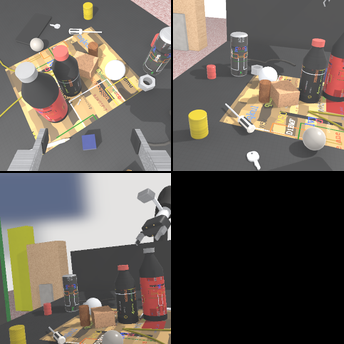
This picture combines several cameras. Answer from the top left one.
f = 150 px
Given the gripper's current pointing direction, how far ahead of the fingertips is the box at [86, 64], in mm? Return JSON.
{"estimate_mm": 285}
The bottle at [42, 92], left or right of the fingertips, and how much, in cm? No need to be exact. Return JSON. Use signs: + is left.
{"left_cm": 7}
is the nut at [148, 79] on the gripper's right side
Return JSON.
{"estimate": true}
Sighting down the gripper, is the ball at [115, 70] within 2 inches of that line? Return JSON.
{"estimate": false}
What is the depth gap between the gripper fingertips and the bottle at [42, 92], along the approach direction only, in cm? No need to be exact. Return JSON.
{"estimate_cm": 11}
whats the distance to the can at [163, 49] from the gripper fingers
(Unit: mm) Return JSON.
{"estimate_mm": 285}
